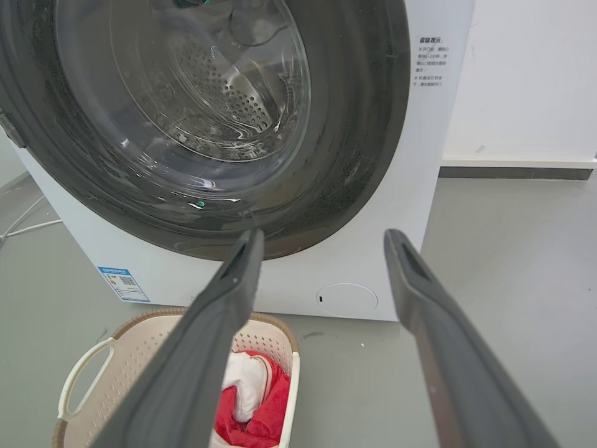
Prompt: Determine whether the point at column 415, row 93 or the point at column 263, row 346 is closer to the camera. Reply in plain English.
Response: Looks like the point at column 415, row 93.

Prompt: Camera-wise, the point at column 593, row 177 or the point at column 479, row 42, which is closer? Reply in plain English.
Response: The point at column 479, row 42 is nearer.

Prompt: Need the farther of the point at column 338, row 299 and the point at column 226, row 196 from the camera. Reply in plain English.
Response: The point at column 338, row 299 is the more distant one.

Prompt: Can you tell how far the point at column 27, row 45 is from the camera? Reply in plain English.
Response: The depth is 349 millimetres.

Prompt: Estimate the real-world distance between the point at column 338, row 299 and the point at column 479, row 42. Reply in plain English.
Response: 750 millimetres

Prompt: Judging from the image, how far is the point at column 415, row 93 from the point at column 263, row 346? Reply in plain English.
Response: They're about 443 millimetres apart.

